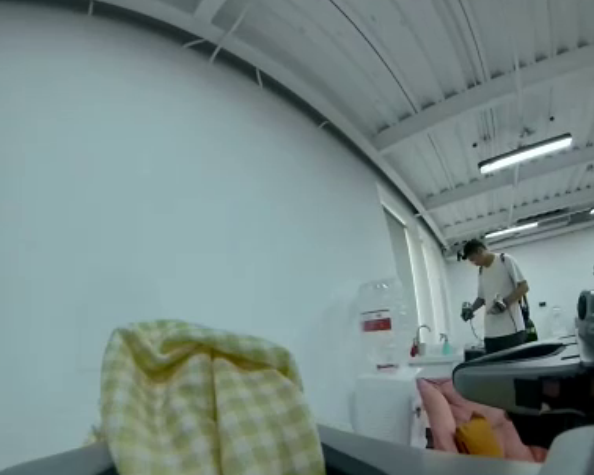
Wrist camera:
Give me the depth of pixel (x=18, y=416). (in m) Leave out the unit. 0.18
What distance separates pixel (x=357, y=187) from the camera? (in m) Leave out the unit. 2.06
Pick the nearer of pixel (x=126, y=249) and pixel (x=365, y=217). pixel (x=126, y=249)
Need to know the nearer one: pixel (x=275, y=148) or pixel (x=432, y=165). pixel (x=275, y=148)
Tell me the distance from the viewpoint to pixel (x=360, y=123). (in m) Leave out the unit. 2.19
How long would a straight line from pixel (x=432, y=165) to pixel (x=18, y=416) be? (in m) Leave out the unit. 3.72
